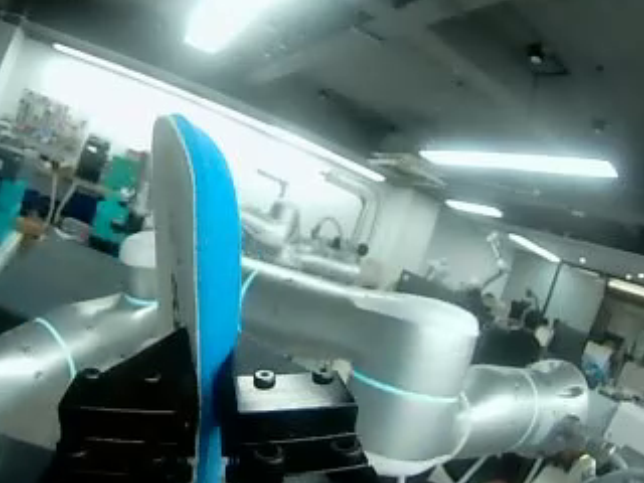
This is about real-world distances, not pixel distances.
### how far apart the point at 145,57 and the point at 375,238
13.6 feet

### Let me check the distance from the point at 542,278 to the point at 290,85.
16.3 feet

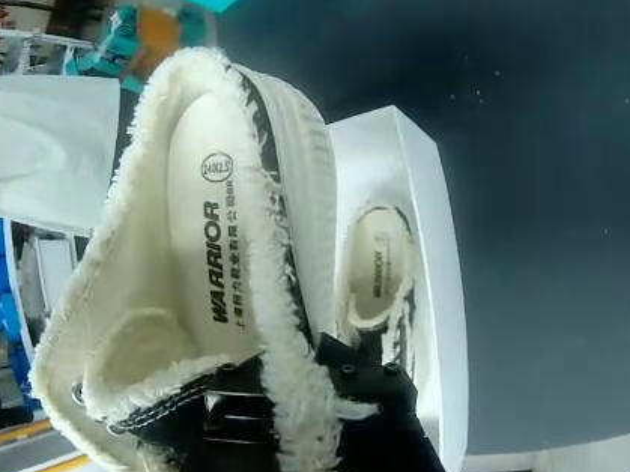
### how far apart the point at 543,328 and the point at 390,72
1.1 feet

### Let me check the distance from the point at 84,32 to the point at 453,111.
9.0 feet

